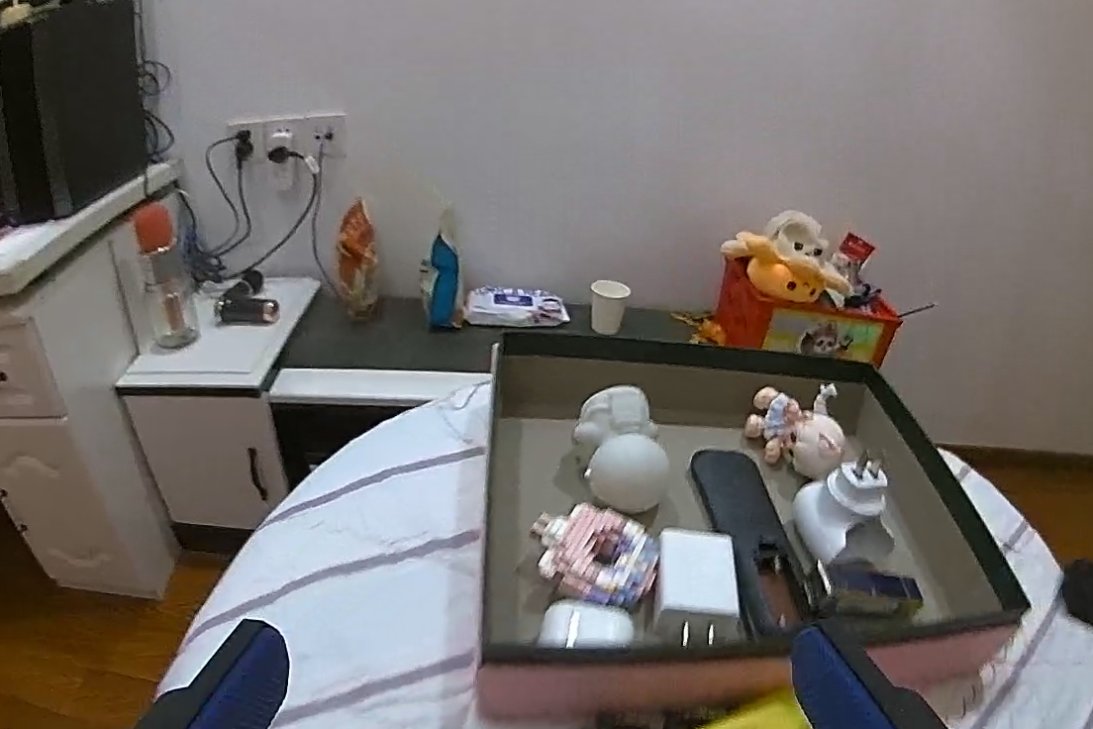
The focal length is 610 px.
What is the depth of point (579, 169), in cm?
109.6
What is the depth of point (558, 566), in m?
0.287
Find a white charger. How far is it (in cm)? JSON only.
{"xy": [699, 585], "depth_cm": 28.2}
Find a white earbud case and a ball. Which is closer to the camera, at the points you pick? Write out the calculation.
White earbud case: at (587, 625), depth ≈ 26.5 cm
Ball: at (625, 461), depth ≈ 32.9 cm
Comparison: 26.5 < 32.9
Closer to the camera: white earbud case
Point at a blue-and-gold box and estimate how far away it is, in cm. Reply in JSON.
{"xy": [872, 590], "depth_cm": 27.8}
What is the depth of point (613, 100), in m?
1.009
